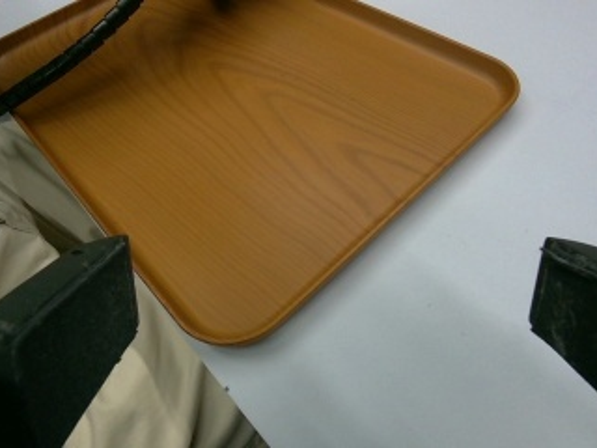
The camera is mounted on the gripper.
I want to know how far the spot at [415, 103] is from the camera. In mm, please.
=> 276mm
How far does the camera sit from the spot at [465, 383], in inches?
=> 7.1in
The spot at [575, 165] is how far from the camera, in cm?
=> 23.8cm
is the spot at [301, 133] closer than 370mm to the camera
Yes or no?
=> yes
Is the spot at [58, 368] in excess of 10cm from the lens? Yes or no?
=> no
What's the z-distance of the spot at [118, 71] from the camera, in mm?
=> 333mm
